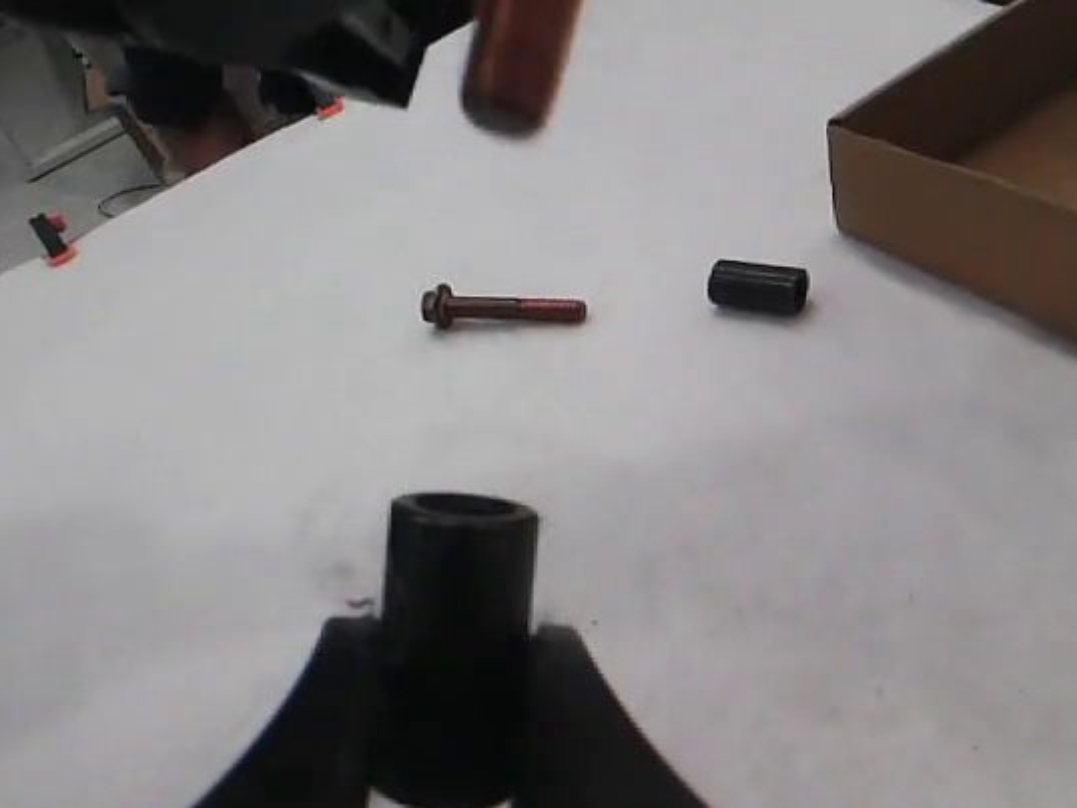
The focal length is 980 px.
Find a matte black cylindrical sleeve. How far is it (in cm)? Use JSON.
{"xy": [462, 604], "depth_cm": 10.7}
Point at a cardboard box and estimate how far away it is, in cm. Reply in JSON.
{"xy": [973, 149], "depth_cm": 39.0}
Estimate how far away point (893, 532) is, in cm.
28.9
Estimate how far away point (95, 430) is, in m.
0.466
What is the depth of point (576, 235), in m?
0.441
